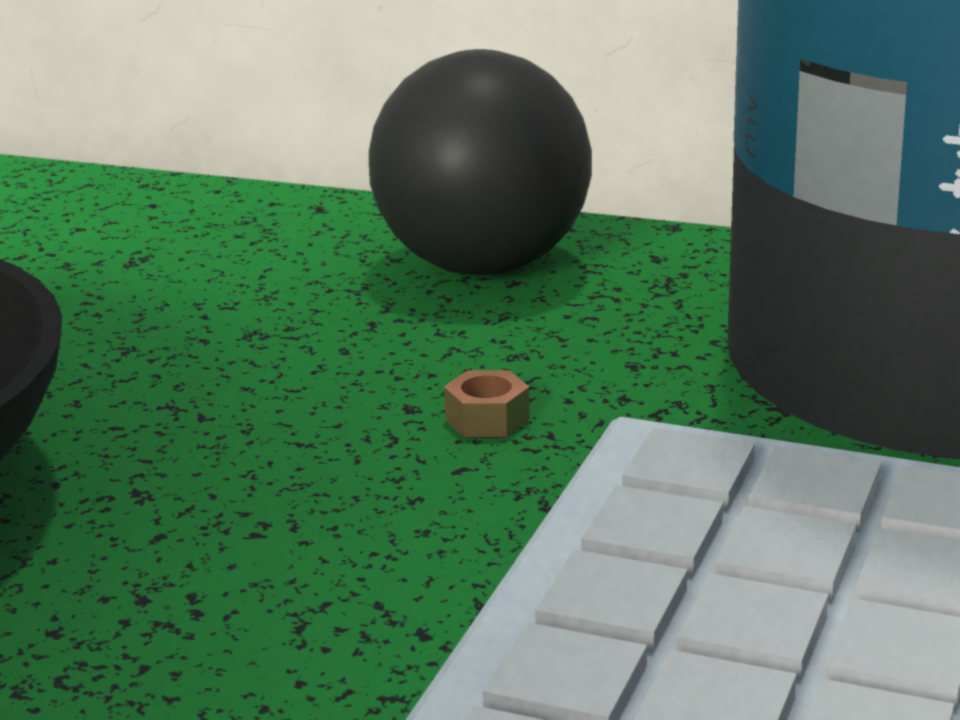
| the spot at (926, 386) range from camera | 0.311 m. |
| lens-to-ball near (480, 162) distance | 0.363 m. |
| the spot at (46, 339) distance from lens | 0.302 m. |
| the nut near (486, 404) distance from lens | 0.323 m. |
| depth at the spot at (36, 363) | 0.294 m. |
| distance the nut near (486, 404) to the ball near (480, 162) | 0.060 m. |
